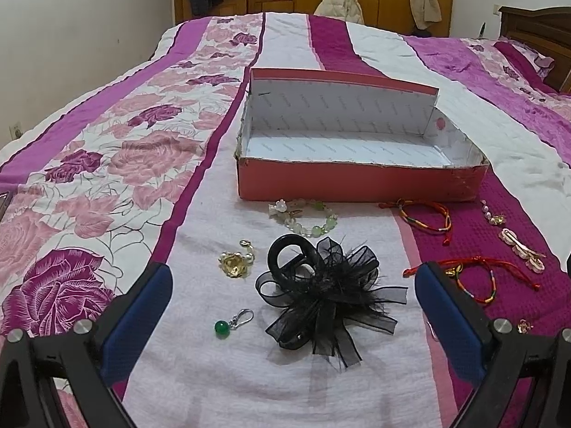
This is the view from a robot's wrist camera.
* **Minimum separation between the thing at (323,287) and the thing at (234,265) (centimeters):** 1.1
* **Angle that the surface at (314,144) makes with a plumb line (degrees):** 87
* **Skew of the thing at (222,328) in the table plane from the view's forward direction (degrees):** 46
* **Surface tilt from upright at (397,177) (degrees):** 2
